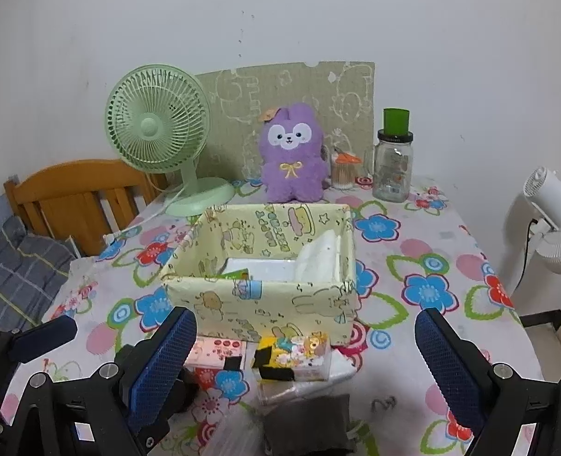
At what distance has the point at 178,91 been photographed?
16.93 inches

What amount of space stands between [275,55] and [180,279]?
1.745 feet

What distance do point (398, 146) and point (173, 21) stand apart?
23.78 inches

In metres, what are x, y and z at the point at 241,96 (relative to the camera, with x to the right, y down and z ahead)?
(-0.096, -0.310, 0.620)

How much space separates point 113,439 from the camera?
0.04 m

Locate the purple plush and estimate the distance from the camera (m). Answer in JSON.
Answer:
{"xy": [291, 155], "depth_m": 0.557}

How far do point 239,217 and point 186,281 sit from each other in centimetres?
14.7

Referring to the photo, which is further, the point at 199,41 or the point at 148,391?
the point at 199,41

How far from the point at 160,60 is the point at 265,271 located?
1.938 ft

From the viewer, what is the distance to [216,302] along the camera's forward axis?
26.5 centimetres

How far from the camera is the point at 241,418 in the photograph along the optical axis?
0.23 metres

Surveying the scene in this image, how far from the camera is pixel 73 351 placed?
0.30 metres

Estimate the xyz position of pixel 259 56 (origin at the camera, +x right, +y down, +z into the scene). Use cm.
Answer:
(-5.6, -38.8, 56.3)

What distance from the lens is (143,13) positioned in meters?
0.52

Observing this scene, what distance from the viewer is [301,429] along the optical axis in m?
0.18

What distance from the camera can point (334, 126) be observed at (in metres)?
0.63

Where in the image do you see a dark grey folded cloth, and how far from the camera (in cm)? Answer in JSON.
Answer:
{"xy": [307, 433], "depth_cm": 18.0}

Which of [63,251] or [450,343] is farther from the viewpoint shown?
[63,251]
